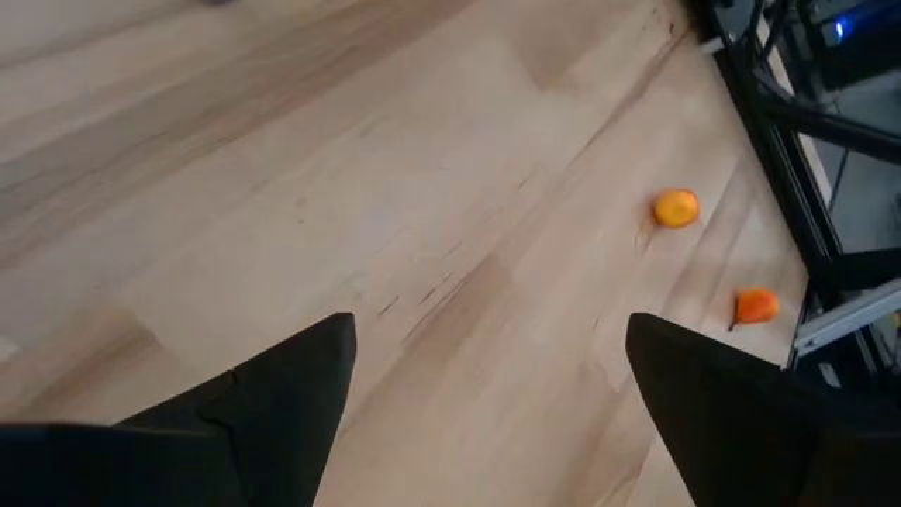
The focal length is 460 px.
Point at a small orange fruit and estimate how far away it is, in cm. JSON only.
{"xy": [677, 204], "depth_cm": 33.2}
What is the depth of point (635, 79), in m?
0.359
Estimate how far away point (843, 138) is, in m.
0.434
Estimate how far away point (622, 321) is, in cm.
30.9
